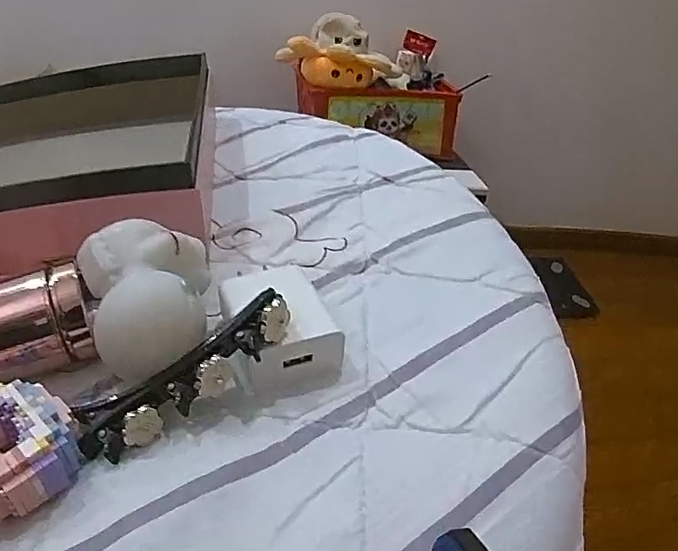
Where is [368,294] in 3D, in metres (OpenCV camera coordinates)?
(0.014, 0.009, 0.259)

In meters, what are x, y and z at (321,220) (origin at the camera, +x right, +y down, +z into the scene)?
(-0.009, -0.031, 0.309)

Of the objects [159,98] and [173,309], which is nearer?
[173,309]

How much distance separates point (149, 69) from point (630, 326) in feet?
4.972

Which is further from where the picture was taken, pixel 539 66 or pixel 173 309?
pixel 539 66

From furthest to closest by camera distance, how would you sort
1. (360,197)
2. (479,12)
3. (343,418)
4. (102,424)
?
1. (479,12)
2. (360,197)
3. (343,418)
4. (102,424)

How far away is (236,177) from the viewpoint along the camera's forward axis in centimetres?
35.5

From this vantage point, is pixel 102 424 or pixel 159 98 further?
pixel 159 98

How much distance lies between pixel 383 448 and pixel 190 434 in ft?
0.235

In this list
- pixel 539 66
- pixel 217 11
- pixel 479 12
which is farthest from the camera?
pixel 539 66

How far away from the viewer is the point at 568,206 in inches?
65.37

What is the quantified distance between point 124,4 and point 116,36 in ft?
0.266

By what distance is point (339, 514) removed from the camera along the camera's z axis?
16.5 centimetres

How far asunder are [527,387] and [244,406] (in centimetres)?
12.1

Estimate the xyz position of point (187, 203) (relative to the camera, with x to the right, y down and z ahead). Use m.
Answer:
(-0.070, -0.035, 0.247)

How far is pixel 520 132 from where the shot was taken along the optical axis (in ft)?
4.825

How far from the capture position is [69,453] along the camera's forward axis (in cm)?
15.9

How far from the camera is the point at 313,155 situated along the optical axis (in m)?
0.382

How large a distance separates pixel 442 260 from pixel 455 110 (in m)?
0.930

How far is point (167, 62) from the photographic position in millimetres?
417

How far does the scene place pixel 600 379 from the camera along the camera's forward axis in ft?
4.189

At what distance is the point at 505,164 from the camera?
4.998ft

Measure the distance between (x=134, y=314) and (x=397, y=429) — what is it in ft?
0.351
